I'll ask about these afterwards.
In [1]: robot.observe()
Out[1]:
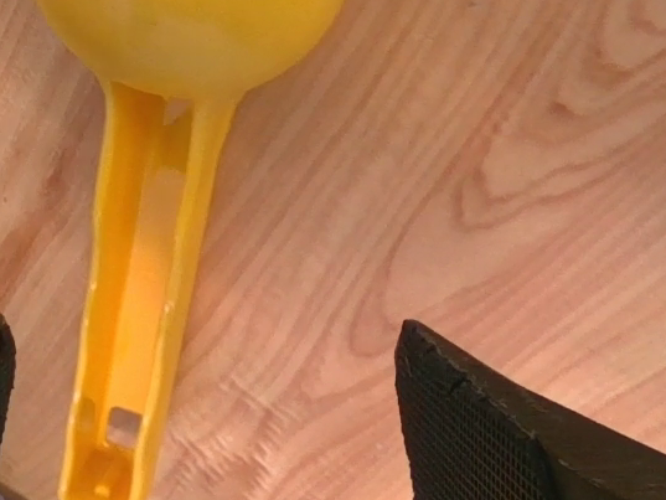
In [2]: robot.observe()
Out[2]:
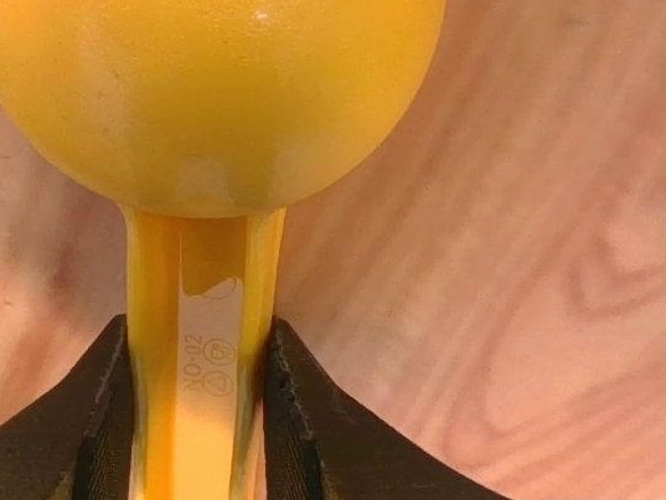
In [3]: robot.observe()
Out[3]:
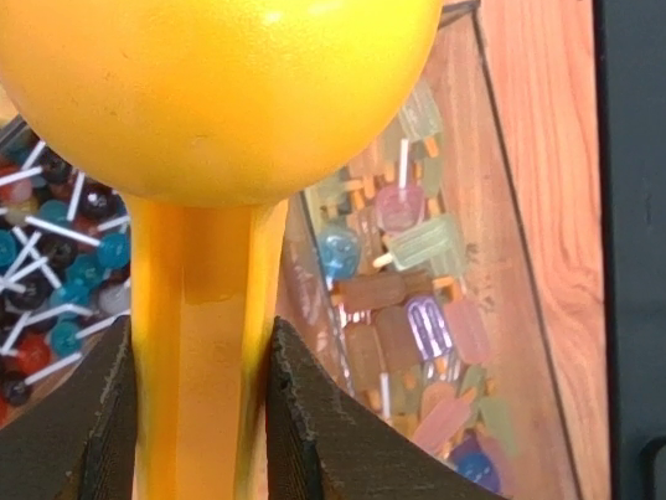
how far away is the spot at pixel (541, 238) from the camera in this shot ~37.8 cm
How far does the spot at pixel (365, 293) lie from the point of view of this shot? ~34.9 cm
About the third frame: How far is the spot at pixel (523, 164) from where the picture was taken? ~37.4 cm
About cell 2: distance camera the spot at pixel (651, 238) ~12.8 cm
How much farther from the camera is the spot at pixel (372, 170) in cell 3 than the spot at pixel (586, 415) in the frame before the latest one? 20.8 cm
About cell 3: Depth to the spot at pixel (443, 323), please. ~36.6 cm
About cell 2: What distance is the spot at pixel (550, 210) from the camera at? ~12.9 cm
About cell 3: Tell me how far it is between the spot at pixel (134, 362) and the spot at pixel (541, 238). ~28.1 cm
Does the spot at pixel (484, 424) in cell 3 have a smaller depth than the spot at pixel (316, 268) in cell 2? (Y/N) N
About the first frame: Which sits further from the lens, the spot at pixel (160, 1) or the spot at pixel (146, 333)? the spot at pixel (146, 333)
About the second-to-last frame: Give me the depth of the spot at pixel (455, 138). ~12.6 cm
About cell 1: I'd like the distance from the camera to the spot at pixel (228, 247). ~19.2 cm
